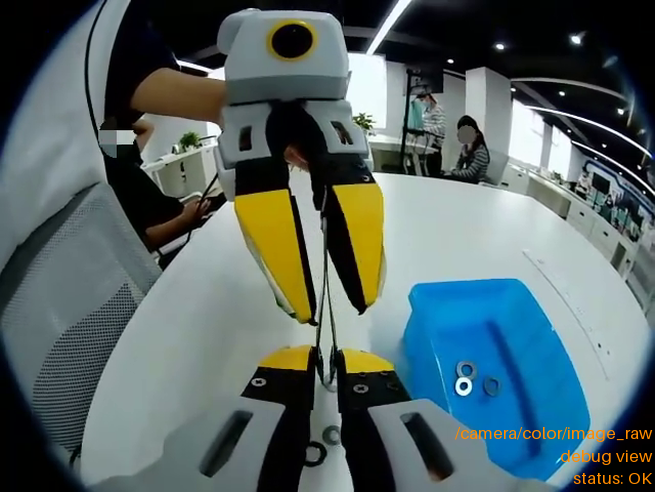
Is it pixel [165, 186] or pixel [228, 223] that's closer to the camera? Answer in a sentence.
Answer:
It looks like pixel [228, 223] is nearer.
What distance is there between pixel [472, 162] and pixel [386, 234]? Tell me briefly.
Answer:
About 191.0 centimeters apart.
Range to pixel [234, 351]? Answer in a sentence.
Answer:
It's roughly 15.0 centimeters from the lens.
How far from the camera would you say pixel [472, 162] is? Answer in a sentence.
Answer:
I'd say 154.1 centimeters.
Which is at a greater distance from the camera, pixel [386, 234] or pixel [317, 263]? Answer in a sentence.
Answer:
I'd go with pixel [386, 234].
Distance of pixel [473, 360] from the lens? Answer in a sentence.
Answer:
I'd estimate 13.3 centimeters.
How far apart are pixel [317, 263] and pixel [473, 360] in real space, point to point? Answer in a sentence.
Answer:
It comes to 19.2 centimeters.
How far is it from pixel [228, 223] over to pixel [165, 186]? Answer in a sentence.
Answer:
They're about 339.9 centimeters apart.
